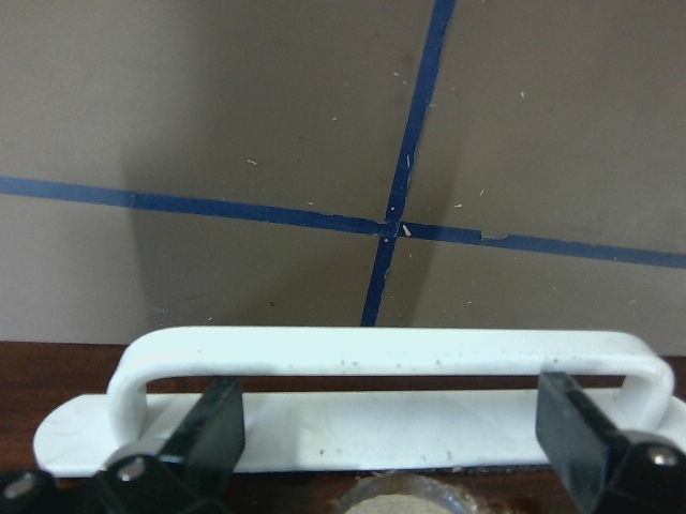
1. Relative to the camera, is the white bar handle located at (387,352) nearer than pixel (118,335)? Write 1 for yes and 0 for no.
1
